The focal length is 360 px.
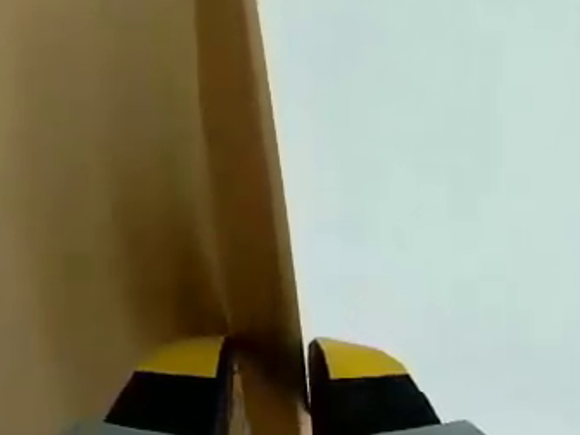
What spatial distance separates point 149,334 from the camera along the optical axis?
0.377 ft

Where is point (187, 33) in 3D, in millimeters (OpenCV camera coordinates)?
(-37, -67, 118)

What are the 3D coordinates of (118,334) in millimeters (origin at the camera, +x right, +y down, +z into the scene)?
(-58, 42, 112)

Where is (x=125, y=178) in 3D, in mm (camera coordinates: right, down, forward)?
(-55, -12, 112)

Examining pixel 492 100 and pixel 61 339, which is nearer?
pixel 61 339

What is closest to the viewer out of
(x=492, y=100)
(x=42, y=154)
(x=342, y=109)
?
(x=42, y=154)

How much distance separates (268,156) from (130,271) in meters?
0.06

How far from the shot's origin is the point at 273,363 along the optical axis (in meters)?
0.11

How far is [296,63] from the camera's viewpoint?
0.13 metres

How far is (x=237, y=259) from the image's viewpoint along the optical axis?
0.12 m

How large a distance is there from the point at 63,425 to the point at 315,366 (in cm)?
9.7

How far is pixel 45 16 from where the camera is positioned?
0.10 metres

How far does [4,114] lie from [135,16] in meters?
0.06

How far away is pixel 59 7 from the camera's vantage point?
0.10m

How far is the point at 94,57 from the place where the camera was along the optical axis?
0.10 m

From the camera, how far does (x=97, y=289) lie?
0.11 meters

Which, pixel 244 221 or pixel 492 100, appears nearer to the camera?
pixel 244 221

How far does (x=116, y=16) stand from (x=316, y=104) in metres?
0.08

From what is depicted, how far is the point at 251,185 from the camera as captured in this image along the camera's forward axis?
0.354 feet

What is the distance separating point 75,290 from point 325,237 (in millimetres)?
92

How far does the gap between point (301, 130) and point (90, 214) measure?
0.264ft

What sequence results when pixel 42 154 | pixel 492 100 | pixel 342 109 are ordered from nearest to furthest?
1. pixel 42 154
2. pixel 342 109
3. pixel 492 100

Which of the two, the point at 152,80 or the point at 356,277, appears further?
the point at 356,277
